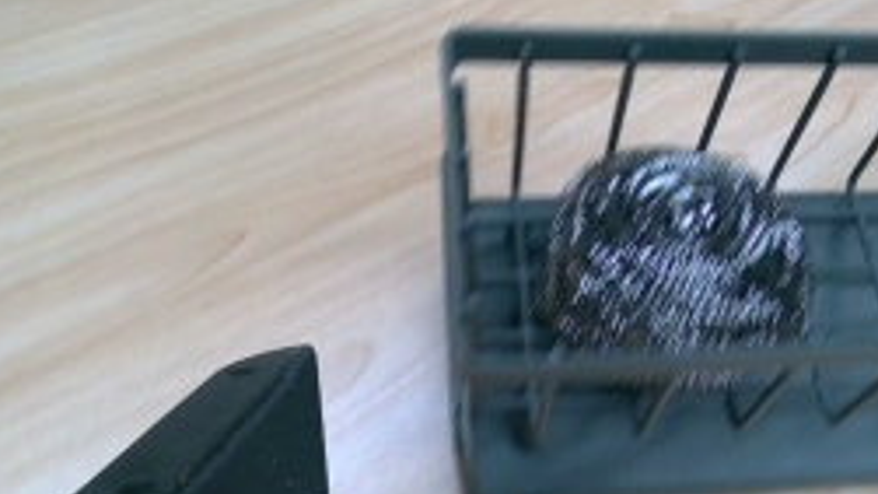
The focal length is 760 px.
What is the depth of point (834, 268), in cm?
25.0
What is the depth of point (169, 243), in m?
0.269
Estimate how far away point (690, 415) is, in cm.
23.9
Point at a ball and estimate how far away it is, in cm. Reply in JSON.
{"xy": [680, 257], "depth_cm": 18.1}
